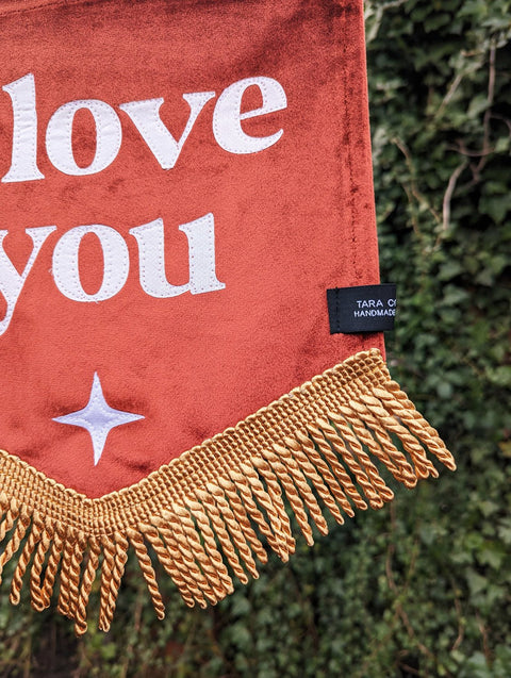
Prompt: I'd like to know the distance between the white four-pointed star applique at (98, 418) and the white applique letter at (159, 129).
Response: 15.2 cm

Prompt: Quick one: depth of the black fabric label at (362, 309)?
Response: 39.1 cm

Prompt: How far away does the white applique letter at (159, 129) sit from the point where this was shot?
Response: 41.0 cm

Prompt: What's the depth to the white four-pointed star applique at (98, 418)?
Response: 40.6 cm

